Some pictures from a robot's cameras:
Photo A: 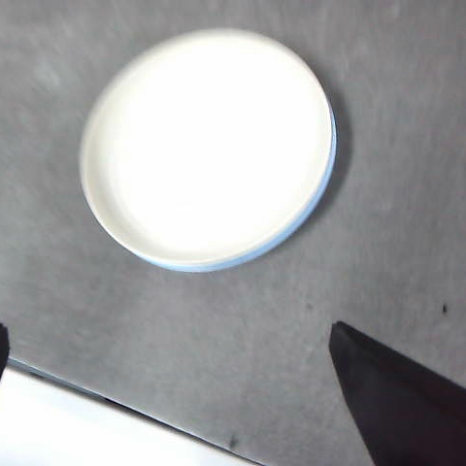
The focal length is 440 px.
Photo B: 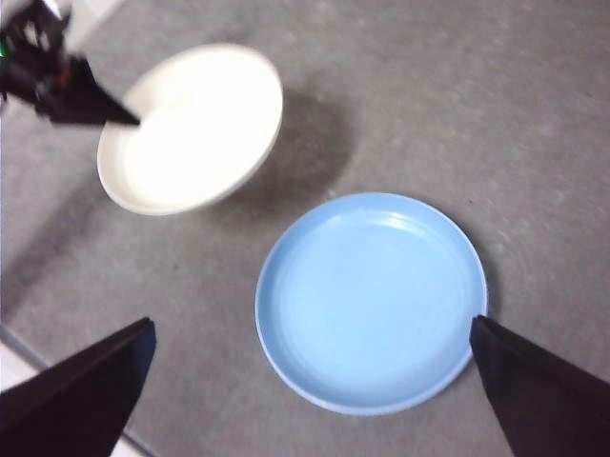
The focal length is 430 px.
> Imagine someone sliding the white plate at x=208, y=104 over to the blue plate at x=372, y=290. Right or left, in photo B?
Right.
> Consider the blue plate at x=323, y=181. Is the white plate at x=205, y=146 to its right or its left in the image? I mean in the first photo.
Left.
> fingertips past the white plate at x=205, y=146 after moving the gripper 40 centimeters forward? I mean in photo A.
Yes.
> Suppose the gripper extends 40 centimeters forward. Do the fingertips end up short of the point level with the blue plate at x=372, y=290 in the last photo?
No.
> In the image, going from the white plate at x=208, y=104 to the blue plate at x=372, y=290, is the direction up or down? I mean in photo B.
Down.
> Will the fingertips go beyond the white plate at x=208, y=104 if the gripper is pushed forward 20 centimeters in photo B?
No.
